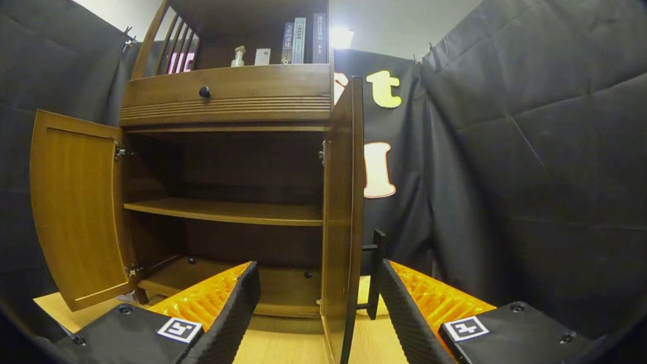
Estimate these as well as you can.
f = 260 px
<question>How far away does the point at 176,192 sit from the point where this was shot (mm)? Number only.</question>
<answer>783</answer>
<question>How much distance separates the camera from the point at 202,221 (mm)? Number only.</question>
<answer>838</answer>
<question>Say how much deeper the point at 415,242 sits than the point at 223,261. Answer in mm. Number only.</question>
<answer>331</answer>
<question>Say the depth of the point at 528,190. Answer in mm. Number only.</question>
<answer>545</answer>
